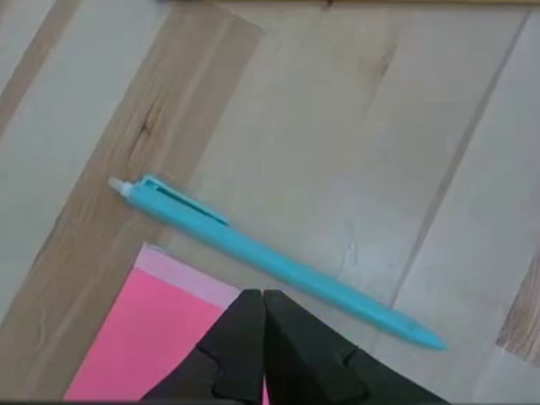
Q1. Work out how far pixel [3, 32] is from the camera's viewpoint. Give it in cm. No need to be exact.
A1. 18 centimetres

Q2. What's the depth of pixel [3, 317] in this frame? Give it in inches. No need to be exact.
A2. 7 inches

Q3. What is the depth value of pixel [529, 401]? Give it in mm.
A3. 194 millimetres

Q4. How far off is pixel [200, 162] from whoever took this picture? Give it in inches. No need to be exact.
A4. 7 inches

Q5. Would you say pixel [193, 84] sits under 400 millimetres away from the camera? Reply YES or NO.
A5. YES

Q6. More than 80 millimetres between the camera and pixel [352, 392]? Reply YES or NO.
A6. NO

